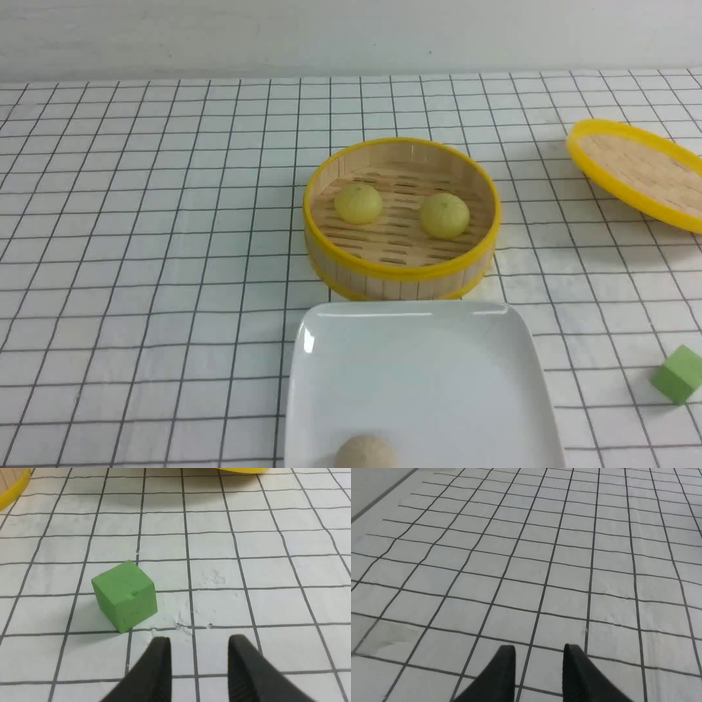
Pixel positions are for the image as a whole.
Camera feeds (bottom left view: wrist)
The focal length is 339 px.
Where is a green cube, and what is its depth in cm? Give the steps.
Location: (124, 595)
Opposite edges: (110, 569), (143, 621)
Span in the image = √((143 − 110)² + (621 − 569)²) = 62 px
Real span ≈ 4.7 cm
Depth = focal length × real span ÷ span in the image = 339 × 4.7 ÷ 62 = 25.7 cm
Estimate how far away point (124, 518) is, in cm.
36.7
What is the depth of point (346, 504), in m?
0.384
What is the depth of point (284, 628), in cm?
26.1
